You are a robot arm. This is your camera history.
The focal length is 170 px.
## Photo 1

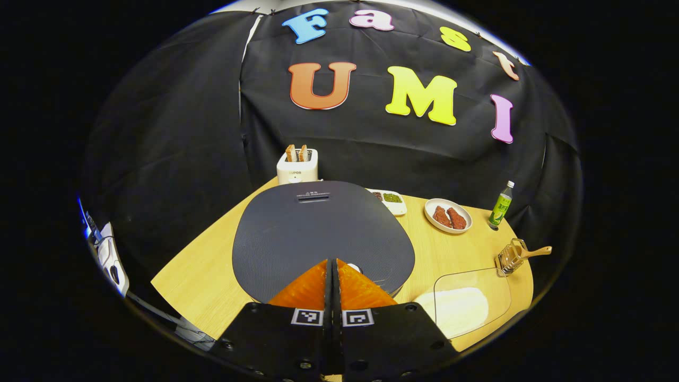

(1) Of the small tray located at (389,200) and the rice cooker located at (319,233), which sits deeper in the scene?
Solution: Farther: the small tray
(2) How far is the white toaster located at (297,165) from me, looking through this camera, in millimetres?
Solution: The depth is 475 mm.
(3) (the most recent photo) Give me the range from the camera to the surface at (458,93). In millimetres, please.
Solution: About 524 mm from the camera.
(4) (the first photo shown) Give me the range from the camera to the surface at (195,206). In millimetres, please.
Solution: Roughly 627 mm from the viewpoint.
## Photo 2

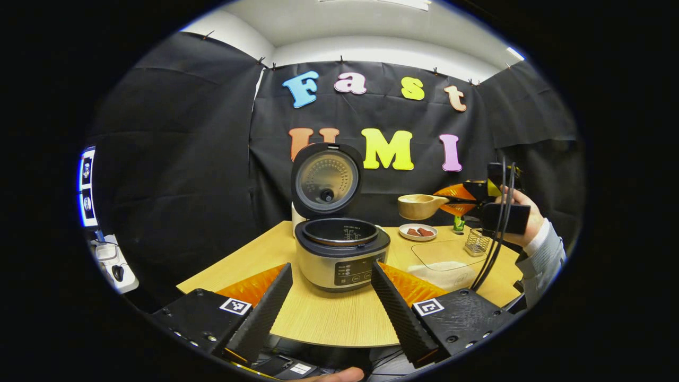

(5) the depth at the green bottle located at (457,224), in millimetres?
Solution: Roughly 726 mm.
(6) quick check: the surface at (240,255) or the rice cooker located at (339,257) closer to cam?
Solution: the rice cooker located at (339,257)
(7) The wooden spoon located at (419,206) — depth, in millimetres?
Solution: 287 mm.
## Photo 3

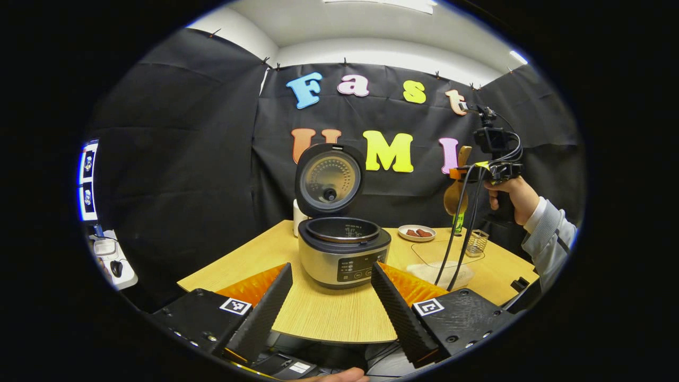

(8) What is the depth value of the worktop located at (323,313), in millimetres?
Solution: Estimated at 261 mm.
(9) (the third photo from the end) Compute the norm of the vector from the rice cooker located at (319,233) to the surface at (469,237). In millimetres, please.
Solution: Around 543 mm, point to point.
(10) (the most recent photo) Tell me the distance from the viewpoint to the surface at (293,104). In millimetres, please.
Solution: It's 1020 mm away.
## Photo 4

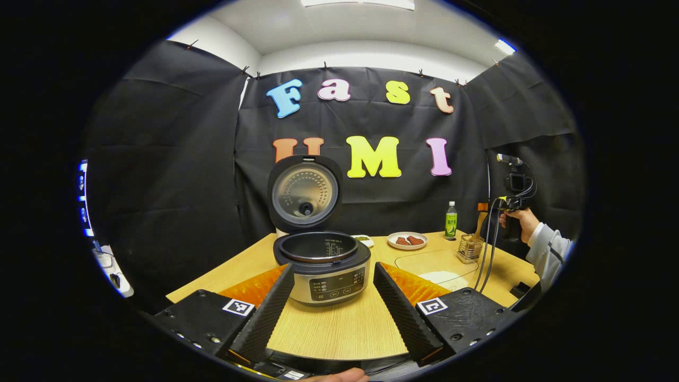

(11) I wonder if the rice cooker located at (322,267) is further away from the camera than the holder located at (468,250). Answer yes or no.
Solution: no
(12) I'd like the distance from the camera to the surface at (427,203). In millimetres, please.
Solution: It's roughly 1018 mm from the lens.
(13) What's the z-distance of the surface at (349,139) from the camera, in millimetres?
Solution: Approximately 1046 mm.
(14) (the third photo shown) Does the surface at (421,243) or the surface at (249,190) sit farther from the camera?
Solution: My answer is the surface at (249,190).
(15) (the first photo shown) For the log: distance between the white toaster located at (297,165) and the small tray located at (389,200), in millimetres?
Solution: Looks like 362 mm.
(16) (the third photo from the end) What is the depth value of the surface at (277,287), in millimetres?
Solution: I'd estimate 103 mm.
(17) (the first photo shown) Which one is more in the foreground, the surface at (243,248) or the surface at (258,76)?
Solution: The surface at (243,248) is closer.
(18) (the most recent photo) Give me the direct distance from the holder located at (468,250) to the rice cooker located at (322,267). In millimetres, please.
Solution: I'd say 534 mm.
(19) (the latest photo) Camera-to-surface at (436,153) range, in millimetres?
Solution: Estimated at 996 mm.
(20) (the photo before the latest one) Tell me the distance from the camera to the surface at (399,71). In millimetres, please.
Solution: Looks like 964 mm.
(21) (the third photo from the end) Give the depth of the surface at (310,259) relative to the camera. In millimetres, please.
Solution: I'd say 323 mm.
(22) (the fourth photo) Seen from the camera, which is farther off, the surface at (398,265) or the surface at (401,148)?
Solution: The surface at (401,148) is the more distant one.
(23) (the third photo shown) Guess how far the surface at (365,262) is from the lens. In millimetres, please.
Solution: The camera is 335 mm from the surface at (365,262).
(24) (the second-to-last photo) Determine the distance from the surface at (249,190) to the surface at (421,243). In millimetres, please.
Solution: Somewhere around 1041 mm.
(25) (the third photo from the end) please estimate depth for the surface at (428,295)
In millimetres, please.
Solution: Roughly 81 mm from the viewpoint.
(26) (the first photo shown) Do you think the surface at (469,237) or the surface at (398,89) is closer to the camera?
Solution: Pretty sure it's the surface at (469,237).
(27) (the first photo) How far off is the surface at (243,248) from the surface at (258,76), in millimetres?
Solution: About 912 mm.
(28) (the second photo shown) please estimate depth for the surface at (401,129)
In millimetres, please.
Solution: 1029 mm from the camera.
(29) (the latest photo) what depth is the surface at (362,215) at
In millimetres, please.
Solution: Maybe 1044 mm.
